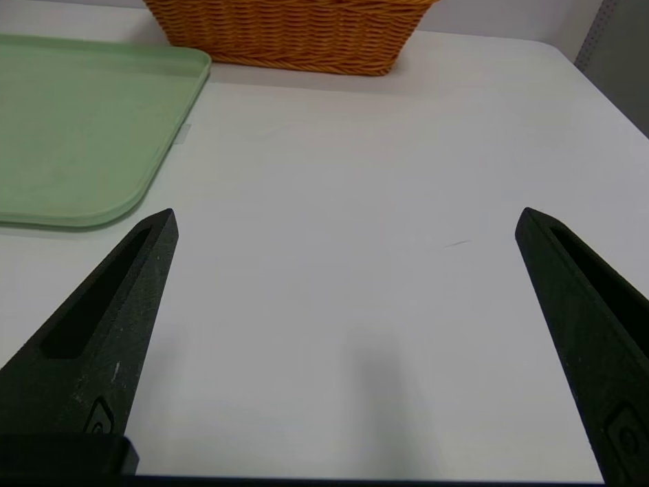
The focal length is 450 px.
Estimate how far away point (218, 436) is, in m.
0.18
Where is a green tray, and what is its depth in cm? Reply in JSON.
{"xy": [20, 124], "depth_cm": 33.5}
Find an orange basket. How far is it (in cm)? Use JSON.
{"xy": [328, 31], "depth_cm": 41.3}
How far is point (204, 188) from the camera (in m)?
0.29
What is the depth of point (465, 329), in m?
0.22
